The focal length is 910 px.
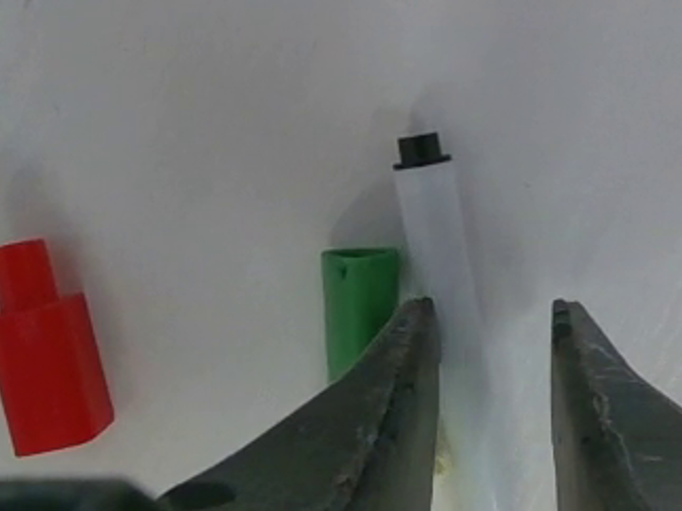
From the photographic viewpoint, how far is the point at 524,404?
0.520ft

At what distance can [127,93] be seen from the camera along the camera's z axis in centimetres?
15.8

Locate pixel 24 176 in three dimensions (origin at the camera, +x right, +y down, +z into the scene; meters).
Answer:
(-0.051, -0.013, 0.161)

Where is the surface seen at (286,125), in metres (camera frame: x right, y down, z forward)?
(-0.008, -0.022, 0.156)

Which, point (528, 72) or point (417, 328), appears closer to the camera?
point (417, 328)

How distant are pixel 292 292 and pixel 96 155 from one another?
40 mm

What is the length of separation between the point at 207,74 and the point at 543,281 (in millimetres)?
67

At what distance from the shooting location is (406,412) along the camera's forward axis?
0.322ft

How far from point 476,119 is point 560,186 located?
0.73 inches

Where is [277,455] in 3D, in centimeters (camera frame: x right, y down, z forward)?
(-0.5, 1.9, 8.9)

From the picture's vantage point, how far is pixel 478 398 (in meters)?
0.157

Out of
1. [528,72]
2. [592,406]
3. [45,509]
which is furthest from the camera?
[528,72]

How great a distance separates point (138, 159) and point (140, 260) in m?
0.017

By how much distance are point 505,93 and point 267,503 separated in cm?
9.6

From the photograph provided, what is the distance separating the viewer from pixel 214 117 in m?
0.157

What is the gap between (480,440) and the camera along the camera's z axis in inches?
6.23

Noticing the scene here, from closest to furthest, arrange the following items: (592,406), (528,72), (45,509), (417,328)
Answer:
(45,509), (592,406), (417,328), (528,72)

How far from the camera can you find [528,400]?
0.158m

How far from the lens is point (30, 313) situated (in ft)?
0.506

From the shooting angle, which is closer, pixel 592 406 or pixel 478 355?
pixel 592 406

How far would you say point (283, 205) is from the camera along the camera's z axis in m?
0.158

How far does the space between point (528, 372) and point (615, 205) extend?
0.033m
